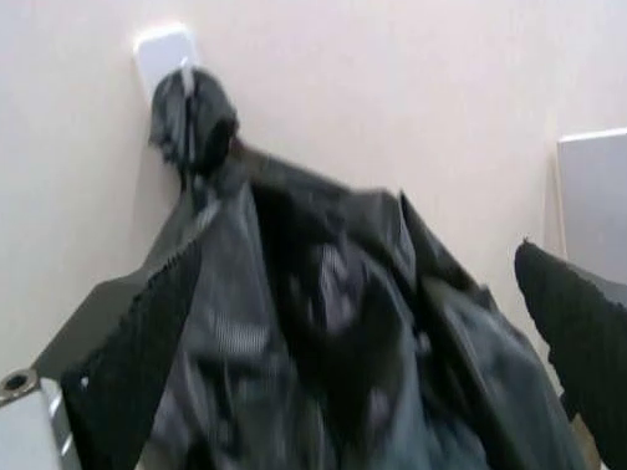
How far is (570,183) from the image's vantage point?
681 mm

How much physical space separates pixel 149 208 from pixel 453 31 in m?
0.435

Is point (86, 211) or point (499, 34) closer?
point (86, 211)

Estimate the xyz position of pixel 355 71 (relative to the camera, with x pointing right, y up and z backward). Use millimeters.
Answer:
(49, 139, -461)

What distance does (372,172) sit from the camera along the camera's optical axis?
47.7 centimetres

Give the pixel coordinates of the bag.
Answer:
(340, 389)

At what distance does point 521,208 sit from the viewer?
65.0 cm

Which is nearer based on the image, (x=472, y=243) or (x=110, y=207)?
(x=110, y=207)

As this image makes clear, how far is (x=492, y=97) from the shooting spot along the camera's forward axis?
60.2cm

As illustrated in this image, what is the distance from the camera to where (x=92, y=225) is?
321 mm

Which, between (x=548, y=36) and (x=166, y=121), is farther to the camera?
(x=548, y=36)

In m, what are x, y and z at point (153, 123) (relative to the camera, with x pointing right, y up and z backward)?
(-0.127, 0.066, -0.326)

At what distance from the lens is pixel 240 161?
1.079 feet

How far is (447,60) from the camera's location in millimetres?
545

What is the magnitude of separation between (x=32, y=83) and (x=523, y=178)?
652 millimetres

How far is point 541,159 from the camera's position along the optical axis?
0.678m

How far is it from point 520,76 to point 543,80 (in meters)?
0.069

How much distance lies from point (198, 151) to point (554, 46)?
2.186 ft
